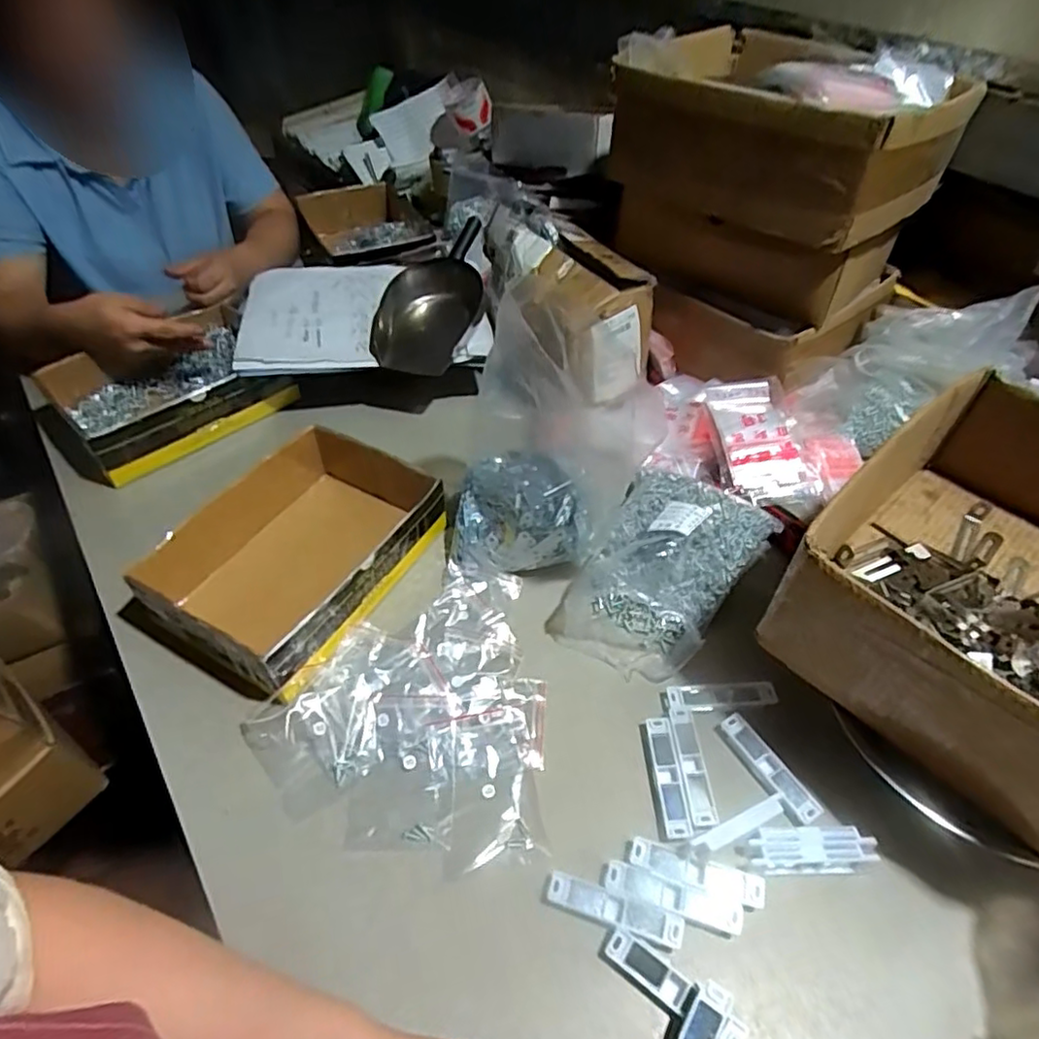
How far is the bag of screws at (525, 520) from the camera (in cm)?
66.4
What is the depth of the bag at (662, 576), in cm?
62.3
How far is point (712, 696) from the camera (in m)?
0.56
